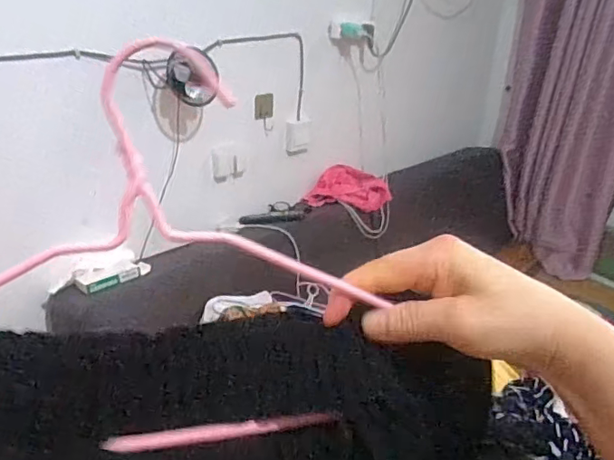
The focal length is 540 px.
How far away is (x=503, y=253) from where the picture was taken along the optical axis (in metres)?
2.416

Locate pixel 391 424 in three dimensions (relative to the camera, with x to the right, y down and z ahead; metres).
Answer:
(0.183, 0.421, 1.165)

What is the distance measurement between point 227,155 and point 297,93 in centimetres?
30.8

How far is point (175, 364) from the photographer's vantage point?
1239 millimetres

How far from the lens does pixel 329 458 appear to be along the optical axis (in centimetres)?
120.4

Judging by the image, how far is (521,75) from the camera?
89.39 inches

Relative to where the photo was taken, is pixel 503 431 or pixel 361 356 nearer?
pixel 503 431

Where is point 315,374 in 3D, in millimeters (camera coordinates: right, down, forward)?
(20, 339, 1262)

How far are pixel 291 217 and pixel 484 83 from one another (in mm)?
1263

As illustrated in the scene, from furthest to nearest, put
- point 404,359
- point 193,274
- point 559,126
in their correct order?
point 559,126 → point 193,274 → point 404,359

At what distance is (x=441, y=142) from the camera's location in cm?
244.9

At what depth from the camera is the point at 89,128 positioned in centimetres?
119.5

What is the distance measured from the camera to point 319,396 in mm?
1250

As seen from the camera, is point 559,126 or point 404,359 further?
point 559,126

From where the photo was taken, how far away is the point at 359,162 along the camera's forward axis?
1.948 m

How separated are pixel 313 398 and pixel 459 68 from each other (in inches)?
62.46

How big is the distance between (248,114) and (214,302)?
544mm

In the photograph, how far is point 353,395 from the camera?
1.217 metres

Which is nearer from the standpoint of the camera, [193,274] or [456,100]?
[193,274]

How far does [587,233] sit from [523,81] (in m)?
0.678

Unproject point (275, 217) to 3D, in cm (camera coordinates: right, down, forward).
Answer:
(-9.5, -3.7, 164.0)

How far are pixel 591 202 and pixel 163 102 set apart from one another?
1.690 meters

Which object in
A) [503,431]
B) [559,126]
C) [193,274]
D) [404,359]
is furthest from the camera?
[559,126]
